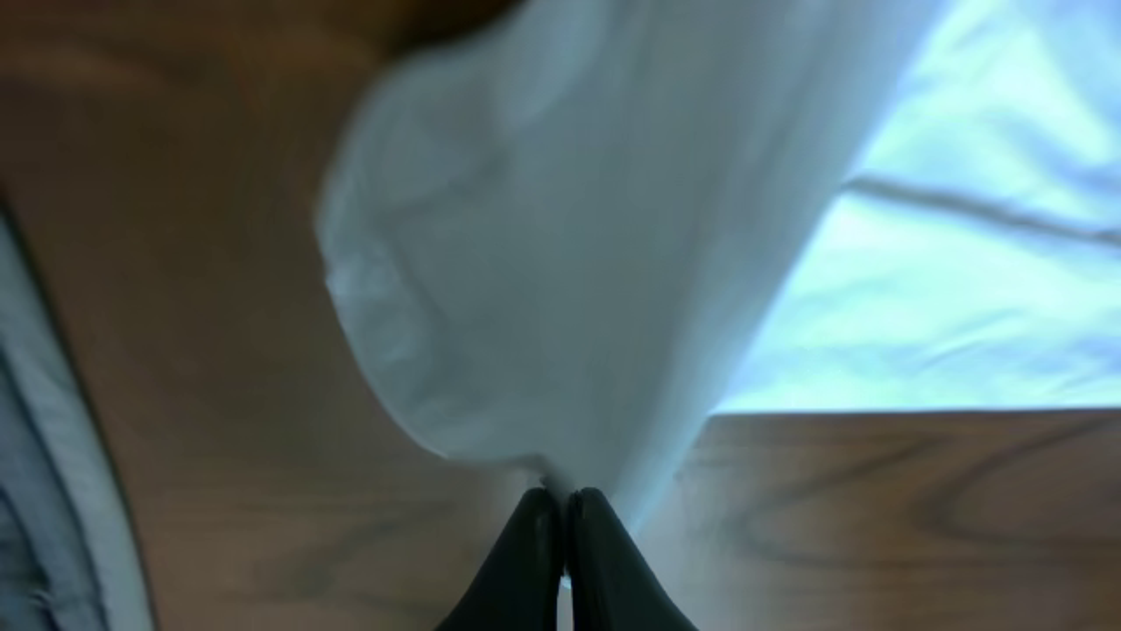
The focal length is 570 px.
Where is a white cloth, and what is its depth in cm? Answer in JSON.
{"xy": [592, 160], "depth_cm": 19.7}
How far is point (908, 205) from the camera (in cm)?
21.1
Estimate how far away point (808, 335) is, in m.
0.229
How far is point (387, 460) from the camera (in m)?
0.242
